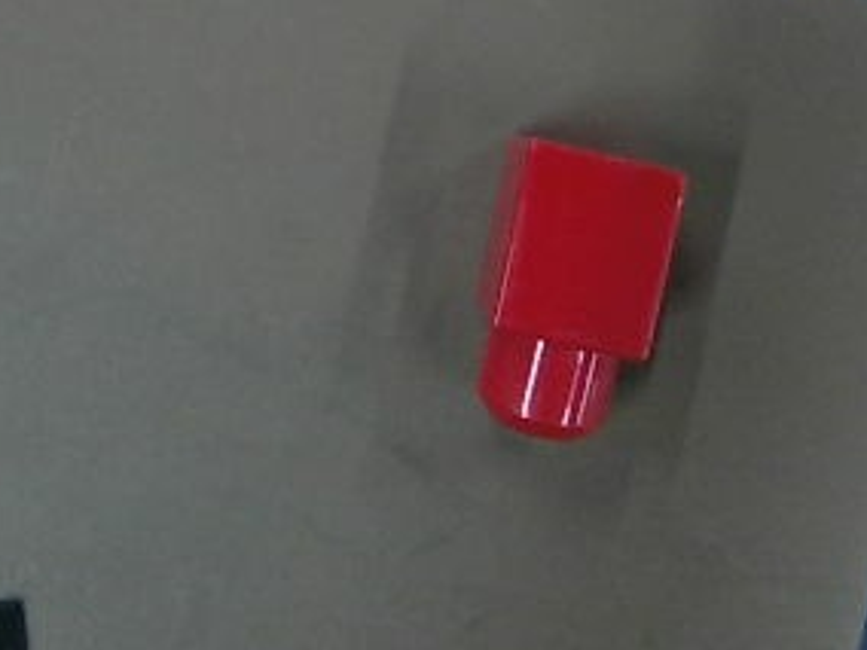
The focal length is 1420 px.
**Could you tell me the width of the red block?
[a] 3.3 inches
[b] 1.3 inches
[c] 5.3 inches
[d] 2.0 inches**
b

**What's the distance to the red block from the camera position?
[a] 19.8 inches
[b] 27.8 inches
[c] 14.1 inches
[d] 10.0 inches**
d

